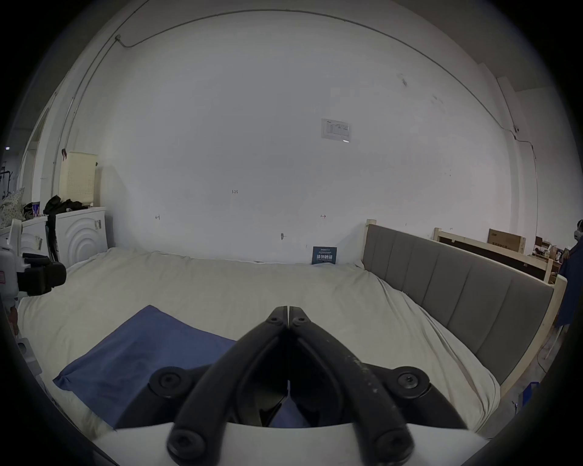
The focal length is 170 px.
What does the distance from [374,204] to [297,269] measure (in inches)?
29.54

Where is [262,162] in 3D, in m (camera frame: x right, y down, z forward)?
(-0.197, -0.474, 1.083)

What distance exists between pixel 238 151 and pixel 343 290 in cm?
106.6

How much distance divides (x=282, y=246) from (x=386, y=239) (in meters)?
0.676

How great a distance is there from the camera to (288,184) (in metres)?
1.123

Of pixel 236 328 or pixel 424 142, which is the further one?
pixel 424 142

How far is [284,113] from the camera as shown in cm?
102.8

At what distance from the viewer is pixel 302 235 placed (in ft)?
3.903

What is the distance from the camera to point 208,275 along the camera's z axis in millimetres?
825

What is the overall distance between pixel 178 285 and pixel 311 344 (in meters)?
0.829

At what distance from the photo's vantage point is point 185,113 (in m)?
0.950

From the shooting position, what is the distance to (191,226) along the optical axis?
111.4cm

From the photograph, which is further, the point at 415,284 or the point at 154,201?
the point at 154,201

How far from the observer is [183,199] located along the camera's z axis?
1.075 metres

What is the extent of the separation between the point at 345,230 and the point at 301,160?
58.3 cm

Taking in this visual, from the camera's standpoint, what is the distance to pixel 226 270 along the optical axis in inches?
36.54

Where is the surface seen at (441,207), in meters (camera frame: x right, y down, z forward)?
(1.471, -0.257, 1.259)

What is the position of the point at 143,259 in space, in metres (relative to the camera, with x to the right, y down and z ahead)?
(-0.975, 0.171, 0.850)

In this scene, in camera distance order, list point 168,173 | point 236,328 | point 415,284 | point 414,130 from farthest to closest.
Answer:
point 414,130
point 168,173
point 415,284
point 236,328

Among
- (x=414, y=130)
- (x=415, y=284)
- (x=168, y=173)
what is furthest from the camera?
(x=414, y=130)

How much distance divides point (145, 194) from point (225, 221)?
29.67 inches

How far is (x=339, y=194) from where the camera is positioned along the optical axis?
1.159 metres

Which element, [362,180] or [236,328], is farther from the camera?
[362,180]
